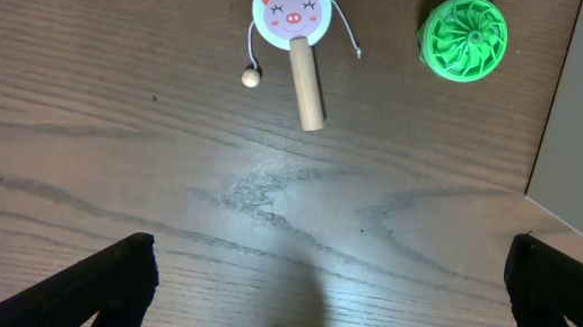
[request] From the wooden handle at (302, 52), is the gripper toward the left or right edge of the image?
[reply] right
[request] Imagine sliding the wooden handle at (302, 52) to where the ball at (251, 77) is: how far left/right, up/down and forward/back does it go, by the camera's axes? Report lengths in millimetres. No need to be exact. Count right and up and forward as positive.
[reply] -34, -15, 8
[request] Considering only the vertical axis of the image, is the wooden handle at (302, 52) down or up from the pig-faced rattle drum at (292, 0)?
[reply] down
[request] Is the robot hand farther right than the pig-faced rattle drum at (292, 0)?
[reply] Yes
